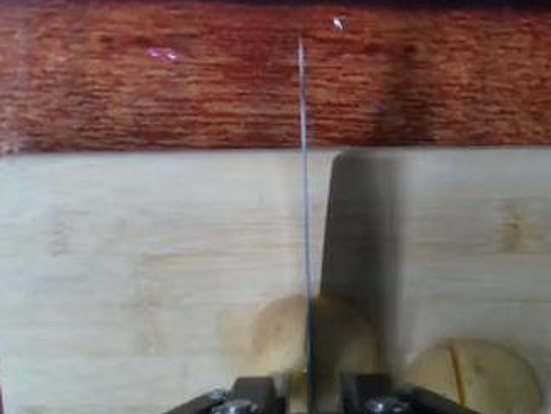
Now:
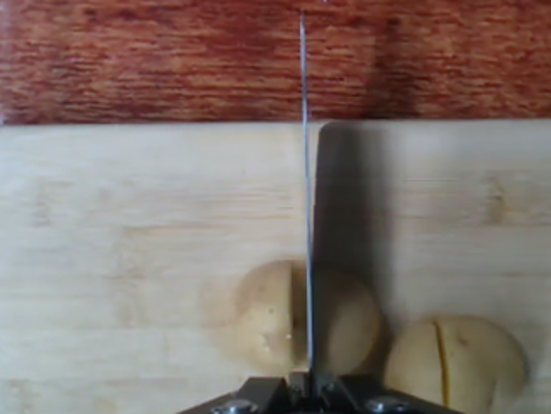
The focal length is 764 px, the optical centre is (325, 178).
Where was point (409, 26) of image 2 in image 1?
[425, 53]
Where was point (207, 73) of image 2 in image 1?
[224, 100]
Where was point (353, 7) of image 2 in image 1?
[369, 35]
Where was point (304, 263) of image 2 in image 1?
[318, 288]
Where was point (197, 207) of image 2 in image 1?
[215, 235]
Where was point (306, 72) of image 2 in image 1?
[322, 99]
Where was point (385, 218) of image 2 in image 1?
[402, 245]
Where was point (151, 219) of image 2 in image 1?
[169, 247]
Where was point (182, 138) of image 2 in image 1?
[199, 166]
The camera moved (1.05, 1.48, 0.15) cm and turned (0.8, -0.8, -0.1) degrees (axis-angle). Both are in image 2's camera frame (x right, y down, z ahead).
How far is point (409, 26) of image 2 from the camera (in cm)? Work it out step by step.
Same point in image 1: (425, 53)
Lens distortion: small
Corrected for the turn = (425, 53) rotated by (-0.8, 0.8, 0.1) degrees = (436, 64)
Shift in y = 64 − 26 = 38 px
Pixels from centre = 64 − 178 = -114 px
Depth = (focal length × move down − pixels from centre × move ahead) ÷ shift = (764 × 1.48 − (-114) × 0.15) ÷ 38 = (1130.72 − (-17.1)) ÷ 38 = 1147.82 ÷ 38 = 30.2 cm
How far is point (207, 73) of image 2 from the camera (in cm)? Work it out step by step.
Same point in image 1: (224, 100)
Lens distortion: small
Corrected for the turn = (224, 100) rotated by (-0.8, 0.8, 0.1) degrees = (235, 111)
Shift in y = 111 − 73 = 38 px
Pixels from centre = 111 − 178 = -67 px
Depth = (focal length × move down − pixels from centre × move ahead) ÷ shift = (764 × 1.48 − (-67) × 0.15) ÷ 38 = (1130.72 − (-10.05)) ÷ 38 = 1140.77 ÷ 38 = 30.0 cm
